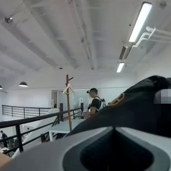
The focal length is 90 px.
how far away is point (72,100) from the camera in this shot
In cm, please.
610 centimeters
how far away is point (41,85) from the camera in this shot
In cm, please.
629 centimeters
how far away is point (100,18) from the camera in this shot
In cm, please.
209 centimeters
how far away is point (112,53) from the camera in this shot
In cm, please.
383 centimeters
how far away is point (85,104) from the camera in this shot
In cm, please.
590 centimeters
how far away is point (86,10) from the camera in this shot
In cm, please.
187 centimeters
